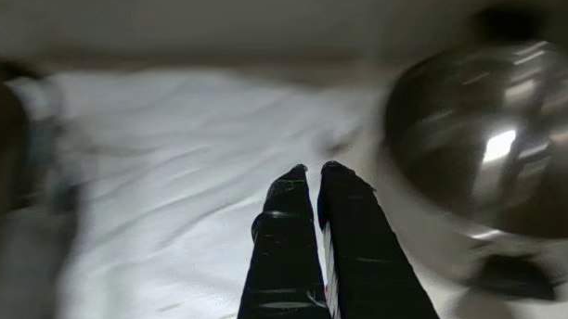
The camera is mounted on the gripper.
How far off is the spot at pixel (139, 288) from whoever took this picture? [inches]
22.9 inches
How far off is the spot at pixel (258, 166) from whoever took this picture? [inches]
26.3 inches
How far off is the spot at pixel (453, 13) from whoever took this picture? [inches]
27.6 inches
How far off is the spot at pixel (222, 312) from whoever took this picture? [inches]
21.9 inches
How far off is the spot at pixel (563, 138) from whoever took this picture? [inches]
24.2 inches
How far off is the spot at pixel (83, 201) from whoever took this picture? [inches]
25.8 inches
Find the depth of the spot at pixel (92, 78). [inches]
30.5 inches
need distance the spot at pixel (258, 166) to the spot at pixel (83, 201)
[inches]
7.8 inches
